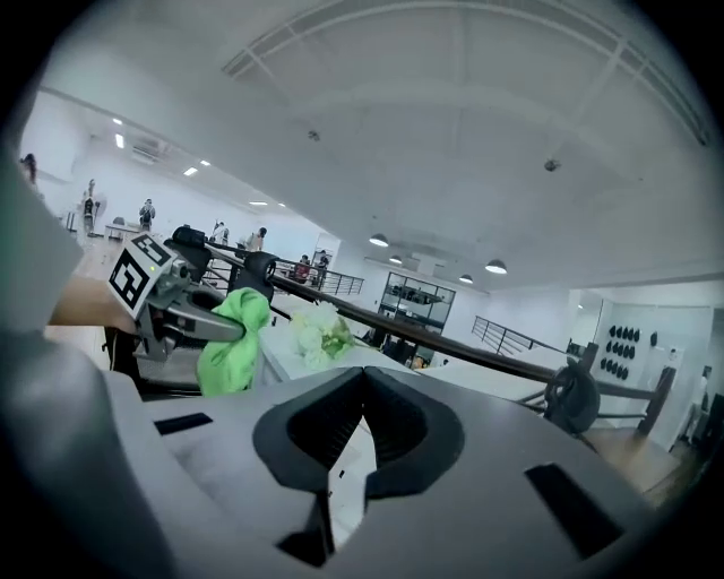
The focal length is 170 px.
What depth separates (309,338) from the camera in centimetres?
30.2

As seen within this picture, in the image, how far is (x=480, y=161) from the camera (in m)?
2.173

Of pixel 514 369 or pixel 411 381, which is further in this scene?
pixel 514 369

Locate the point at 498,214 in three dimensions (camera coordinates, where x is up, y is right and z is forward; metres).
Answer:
(1.536, 2.974, 3.061)

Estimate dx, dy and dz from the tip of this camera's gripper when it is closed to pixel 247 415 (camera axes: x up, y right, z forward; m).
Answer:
(0.002, -0.038, -0.058)

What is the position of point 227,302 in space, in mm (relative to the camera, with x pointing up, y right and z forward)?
(-25, -181, 191)

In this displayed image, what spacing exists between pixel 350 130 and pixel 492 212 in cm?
329.6

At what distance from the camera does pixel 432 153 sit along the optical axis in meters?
2.345

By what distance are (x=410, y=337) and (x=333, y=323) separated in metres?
0.648

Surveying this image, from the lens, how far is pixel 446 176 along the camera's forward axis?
2.770 m

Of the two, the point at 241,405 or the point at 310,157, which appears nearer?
the point at 241,405

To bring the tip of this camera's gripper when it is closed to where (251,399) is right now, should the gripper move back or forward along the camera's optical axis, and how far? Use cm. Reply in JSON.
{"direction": "back", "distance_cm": 4.9}

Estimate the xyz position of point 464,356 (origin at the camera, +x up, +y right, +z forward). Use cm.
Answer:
(-35.8, 48.8, 72.5)

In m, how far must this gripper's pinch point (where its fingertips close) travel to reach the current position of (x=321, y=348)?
0.210

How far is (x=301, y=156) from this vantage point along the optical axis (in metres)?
2.429

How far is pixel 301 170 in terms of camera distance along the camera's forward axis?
9.028 feet

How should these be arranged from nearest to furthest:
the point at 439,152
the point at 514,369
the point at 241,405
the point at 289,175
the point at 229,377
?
the point at 241,405 < the point at 229,377 < the point at 514,369 < the point at 439,152 < the point at 289,175

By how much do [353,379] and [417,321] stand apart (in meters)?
7.556

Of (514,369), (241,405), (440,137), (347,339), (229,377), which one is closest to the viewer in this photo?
(241,405)

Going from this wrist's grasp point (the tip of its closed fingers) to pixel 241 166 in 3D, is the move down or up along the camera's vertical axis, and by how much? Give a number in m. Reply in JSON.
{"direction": "up", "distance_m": 2.141}

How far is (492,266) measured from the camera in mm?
3358

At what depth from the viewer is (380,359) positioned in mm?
428

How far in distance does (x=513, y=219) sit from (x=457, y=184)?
155.5cm

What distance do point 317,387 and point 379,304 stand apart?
7.308 m

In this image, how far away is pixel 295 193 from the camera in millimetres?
3429

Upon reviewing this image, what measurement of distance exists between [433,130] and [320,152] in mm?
1829

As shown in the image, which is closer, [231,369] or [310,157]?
[231,369]
